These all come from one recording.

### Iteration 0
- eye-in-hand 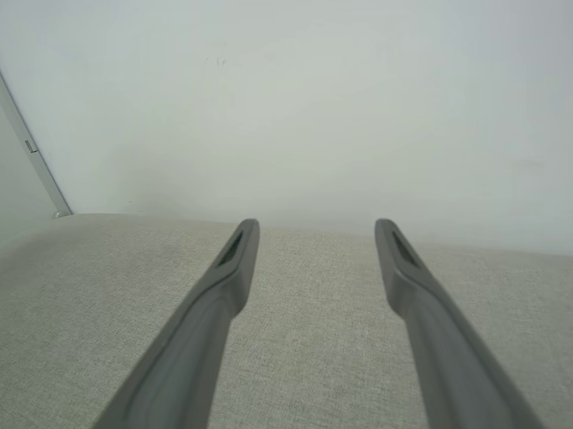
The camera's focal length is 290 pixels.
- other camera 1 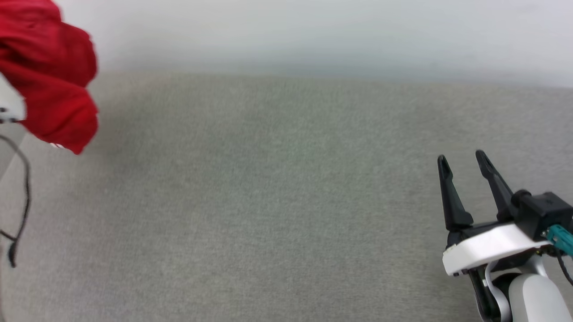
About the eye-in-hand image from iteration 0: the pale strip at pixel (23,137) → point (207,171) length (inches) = 23

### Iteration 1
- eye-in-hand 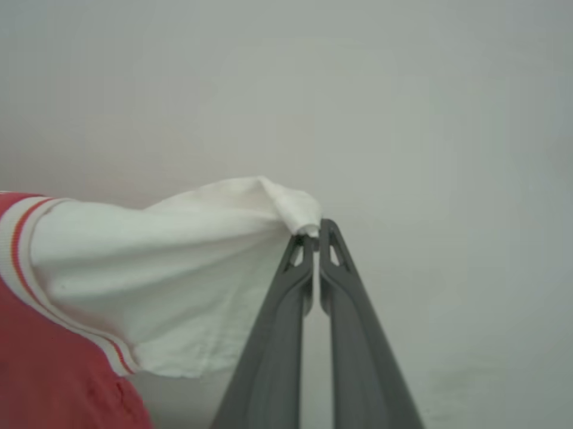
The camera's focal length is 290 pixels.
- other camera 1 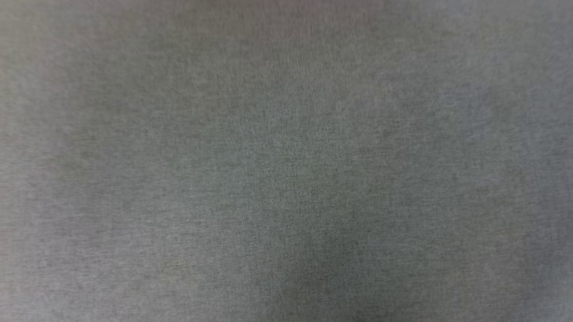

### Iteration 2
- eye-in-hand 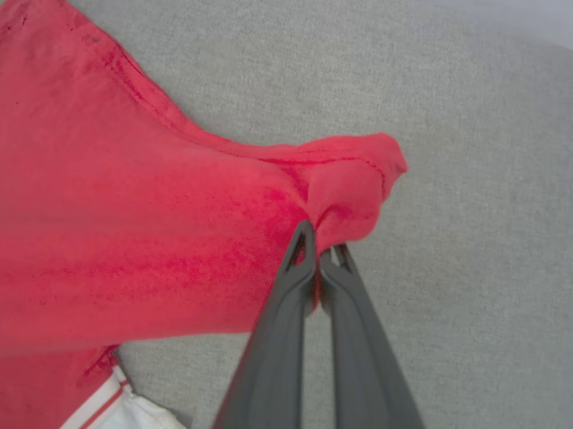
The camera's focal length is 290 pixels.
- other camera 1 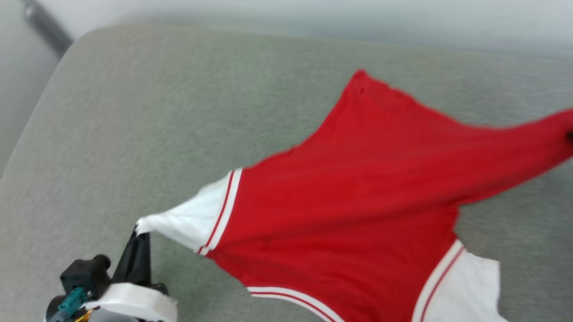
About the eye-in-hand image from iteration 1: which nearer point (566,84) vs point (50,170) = point (566,84)
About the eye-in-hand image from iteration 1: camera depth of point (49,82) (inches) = 13
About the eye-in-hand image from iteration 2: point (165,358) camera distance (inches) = 8
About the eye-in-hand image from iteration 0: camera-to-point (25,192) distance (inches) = 34
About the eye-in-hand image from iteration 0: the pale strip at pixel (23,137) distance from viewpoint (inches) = 33
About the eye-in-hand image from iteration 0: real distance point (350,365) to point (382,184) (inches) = 15
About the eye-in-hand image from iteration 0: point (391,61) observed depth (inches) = 18
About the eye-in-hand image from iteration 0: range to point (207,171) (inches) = 27
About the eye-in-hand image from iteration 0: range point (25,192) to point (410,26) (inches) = 41
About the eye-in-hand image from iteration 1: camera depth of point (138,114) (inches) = 13
